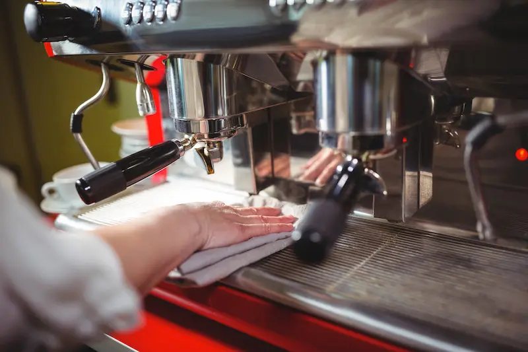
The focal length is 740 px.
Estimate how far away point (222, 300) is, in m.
0.81
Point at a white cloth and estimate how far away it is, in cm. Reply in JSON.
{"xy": [237, 252], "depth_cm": 83.0}
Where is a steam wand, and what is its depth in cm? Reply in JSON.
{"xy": [80, 114], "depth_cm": 100.1}
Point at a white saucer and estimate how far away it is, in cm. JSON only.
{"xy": [55, 206], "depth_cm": 113.8}
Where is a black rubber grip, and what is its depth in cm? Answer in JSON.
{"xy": [127, 172], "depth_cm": 82.9}
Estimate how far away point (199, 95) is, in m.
0.84
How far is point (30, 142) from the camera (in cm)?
143.4
